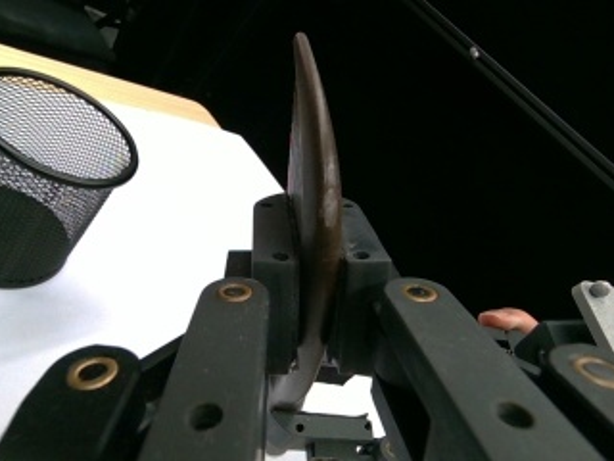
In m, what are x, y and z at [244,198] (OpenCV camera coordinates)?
(-0.080, -0.040, 0.525)

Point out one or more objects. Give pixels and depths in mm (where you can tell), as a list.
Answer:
- mesh cup (29, 177)
- comb (311, 173): 83 mm

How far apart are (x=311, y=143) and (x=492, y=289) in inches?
43.78

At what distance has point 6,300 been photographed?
0.232m

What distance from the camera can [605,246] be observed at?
0.972 metres

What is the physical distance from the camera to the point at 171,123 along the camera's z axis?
0.521m

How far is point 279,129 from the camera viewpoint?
138.2 centimetres

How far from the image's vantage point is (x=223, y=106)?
1475 mm

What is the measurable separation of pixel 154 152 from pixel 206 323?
0.424 meters

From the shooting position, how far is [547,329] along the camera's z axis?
17.1 cm

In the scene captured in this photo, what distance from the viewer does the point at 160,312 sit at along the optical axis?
0.310m

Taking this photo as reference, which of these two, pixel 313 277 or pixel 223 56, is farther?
pixel 223 56

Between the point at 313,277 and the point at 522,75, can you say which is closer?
the point at 313,277

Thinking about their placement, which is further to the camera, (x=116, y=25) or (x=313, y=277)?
(x=116, y=25)

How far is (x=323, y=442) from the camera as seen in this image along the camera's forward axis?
0.155 m

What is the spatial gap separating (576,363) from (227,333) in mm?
51

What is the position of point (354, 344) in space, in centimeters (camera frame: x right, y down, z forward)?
(1.0, 2.4, 8.8)
